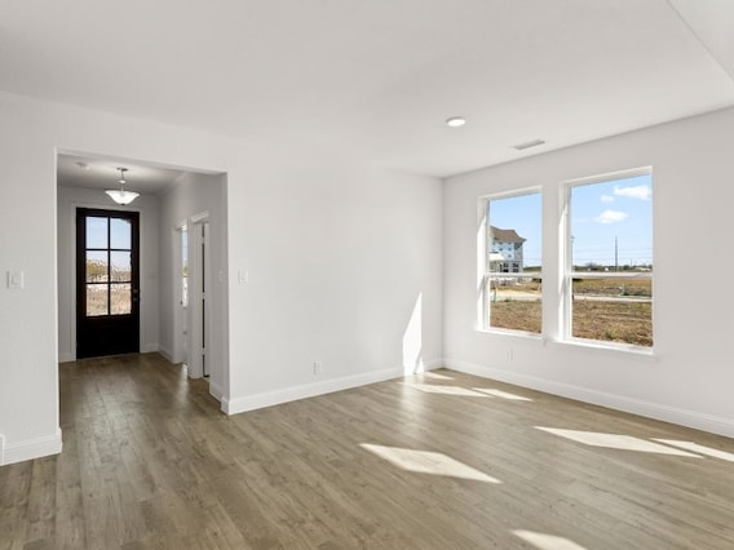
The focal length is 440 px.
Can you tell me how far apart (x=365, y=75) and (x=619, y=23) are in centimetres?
142

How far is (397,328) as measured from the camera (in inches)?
215

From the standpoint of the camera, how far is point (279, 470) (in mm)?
2943

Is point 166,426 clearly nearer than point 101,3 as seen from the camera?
No

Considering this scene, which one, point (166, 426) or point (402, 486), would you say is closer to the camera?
point (402, 486)

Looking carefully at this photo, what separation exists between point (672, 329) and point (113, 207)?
733 centimetres

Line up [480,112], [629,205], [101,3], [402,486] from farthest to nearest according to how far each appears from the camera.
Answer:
[629,205] > [480,112] > [402,486] > [101,3]

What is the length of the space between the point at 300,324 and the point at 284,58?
2702 mm

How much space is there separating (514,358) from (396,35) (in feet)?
12.7

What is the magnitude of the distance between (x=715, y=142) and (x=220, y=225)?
14.3 feet

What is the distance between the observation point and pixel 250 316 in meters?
4.22

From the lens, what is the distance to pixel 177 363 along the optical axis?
6.15m

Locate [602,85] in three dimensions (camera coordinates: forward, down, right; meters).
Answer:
(3.05, -1.30, 1.61)

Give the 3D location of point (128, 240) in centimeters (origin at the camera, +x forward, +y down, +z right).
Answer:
(686, -55, -383)

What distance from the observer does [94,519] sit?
7.67 ft

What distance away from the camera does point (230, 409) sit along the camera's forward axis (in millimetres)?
4042

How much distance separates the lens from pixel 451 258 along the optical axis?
5889 millimetres

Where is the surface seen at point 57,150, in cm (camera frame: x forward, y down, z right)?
(323, -95, -235)

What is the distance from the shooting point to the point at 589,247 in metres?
4.56

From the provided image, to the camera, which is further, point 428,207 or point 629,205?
point 428,207

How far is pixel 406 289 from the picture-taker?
5569 millimetres

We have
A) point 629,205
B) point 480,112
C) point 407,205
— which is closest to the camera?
point 480,112

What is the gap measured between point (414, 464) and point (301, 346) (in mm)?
1926
